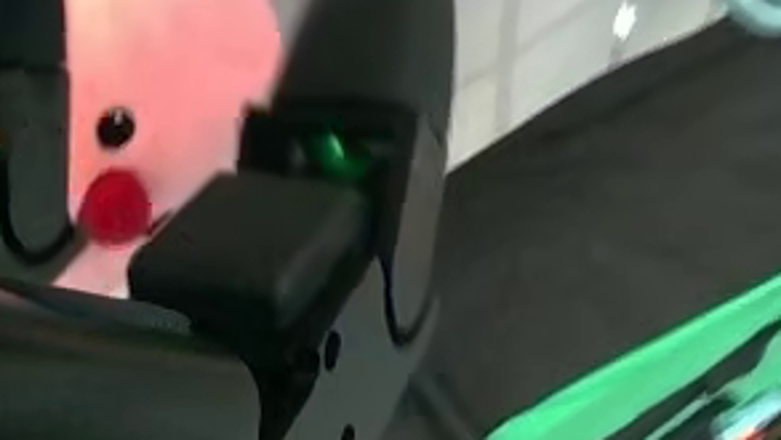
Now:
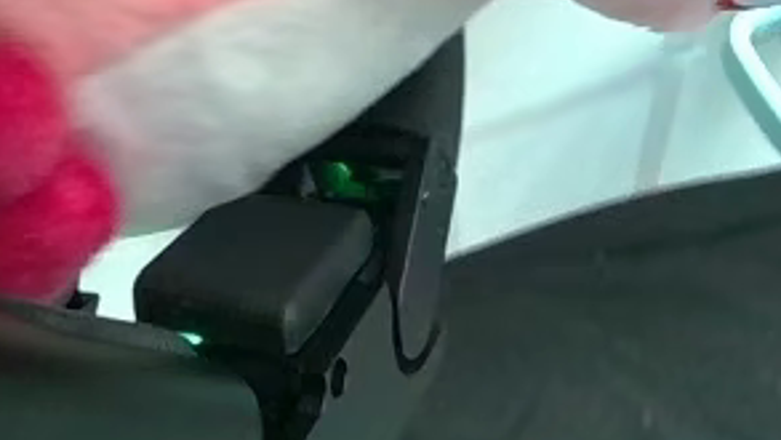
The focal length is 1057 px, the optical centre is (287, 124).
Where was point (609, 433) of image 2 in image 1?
[575, 273]
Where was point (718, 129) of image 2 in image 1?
[657, 9]
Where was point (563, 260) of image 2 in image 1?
[507, 153]
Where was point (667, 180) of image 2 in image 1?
[627, 51]
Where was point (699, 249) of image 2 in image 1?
[605, 122]
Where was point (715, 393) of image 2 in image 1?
[643, 225]
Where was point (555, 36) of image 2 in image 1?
out of view
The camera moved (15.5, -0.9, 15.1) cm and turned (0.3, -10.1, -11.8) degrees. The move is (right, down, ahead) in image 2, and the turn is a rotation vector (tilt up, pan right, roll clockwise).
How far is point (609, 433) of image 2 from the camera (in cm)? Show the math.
In image 1: (575, 273)
Lens distortion: small
Corrected for the turn = (575, 273) rotated by (-0.3, 10.1, 11.8) degrees = (746, 368)
Shift in x = 746 - 609 = 137 px
Pixels from centre = 746 - 287 = 459 px
Depth = (focal length * move right - pixels from centre * move ahead) / shift = (1057 * 15.5 - 459 * 15.1) / 137 = (16383.5 - 6930.9) / 137 = 9452.6 / 137 = 69.0 cm
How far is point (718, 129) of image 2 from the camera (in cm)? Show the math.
In image 1: (657, 9)
Lens distortion: small
Corrected for the turn = (657, 9) rotated by (-0.3, 10.1, 11.8) degrees = (898, 110)
Shift in x = 898 - 718 = 180 px
Pixels from centre = 898 - 287 = 611 px
Depth = (focal length * move right - pixels from centre * move ahead) / shift = (1057 * 15.5 - 611 * 15.1) / 180 = (16383.5 - 9226.1) / 180 = 7157.4 / 180 = 39.8 cm
